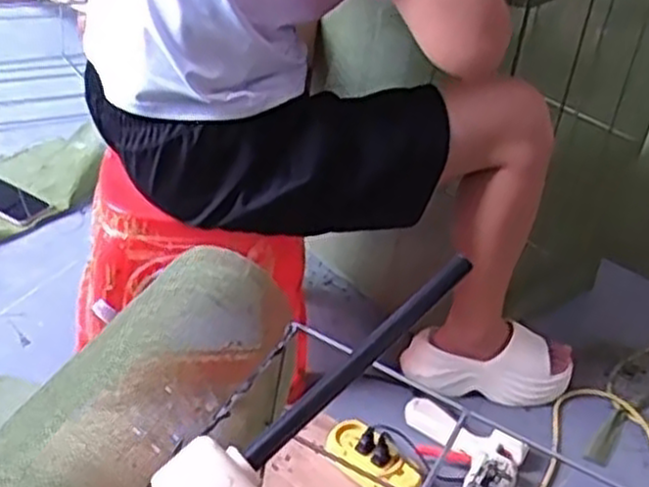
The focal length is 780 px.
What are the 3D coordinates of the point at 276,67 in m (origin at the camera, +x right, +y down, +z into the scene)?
(-0.053, -0.193, 0.853)

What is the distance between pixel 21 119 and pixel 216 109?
40.70 inches

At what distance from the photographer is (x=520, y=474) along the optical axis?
101.5 centimetres

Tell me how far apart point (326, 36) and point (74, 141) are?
0.684m

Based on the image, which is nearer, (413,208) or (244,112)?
(244,112)

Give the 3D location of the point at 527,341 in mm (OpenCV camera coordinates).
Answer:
(290, 140, 1124)

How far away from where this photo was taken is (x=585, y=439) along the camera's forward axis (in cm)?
109.7

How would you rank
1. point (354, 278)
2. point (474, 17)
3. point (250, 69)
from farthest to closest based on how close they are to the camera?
1. point (354, 278)
2. point (250, 69)
3. point (474, 17)

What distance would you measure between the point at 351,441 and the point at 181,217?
13.82 inches

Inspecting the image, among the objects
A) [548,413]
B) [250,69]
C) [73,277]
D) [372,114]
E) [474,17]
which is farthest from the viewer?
[73,277]

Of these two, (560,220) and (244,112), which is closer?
(244,112)

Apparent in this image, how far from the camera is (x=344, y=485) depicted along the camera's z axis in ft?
3.131

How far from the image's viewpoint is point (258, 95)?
843 millimetres

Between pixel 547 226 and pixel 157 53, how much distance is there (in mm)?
1296

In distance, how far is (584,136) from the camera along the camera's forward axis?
1596 mm

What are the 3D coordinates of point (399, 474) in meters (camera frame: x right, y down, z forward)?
(0.091, 0.279, 0.942)

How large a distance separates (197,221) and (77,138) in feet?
2.745

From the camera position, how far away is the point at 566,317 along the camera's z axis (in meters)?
1.403

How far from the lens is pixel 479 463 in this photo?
99.5 centimetres

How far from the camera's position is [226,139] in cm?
84.5

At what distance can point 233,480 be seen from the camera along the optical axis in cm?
32.6

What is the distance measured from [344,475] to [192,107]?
0.482 meters

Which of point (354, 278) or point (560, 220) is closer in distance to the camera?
point (354, 278)
